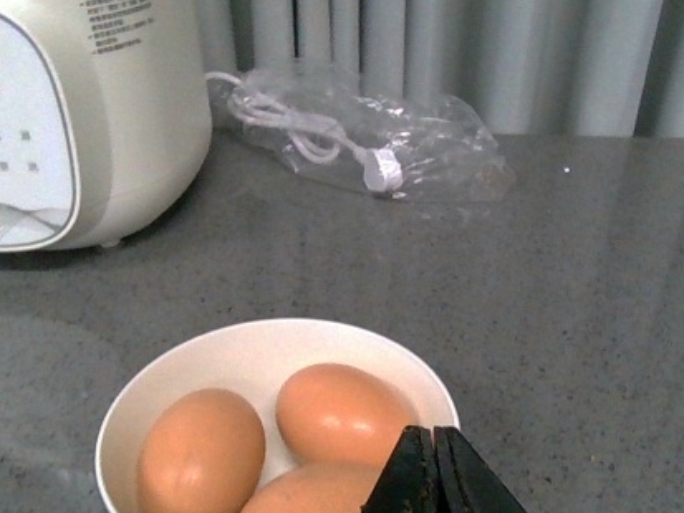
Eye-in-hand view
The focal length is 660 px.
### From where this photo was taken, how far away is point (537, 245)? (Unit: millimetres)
427 millimetres or so.

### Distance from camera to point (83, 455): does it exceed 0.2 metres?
Yes

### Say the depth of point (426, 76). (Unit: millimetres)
Looks like 601 millimetres.

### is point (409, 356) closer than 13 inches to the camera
Yes

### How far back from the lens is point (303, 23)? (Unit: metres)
Close to 0.579 metres.

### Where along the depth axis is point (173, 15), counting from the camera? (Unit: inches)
15.7 inches, roughly.

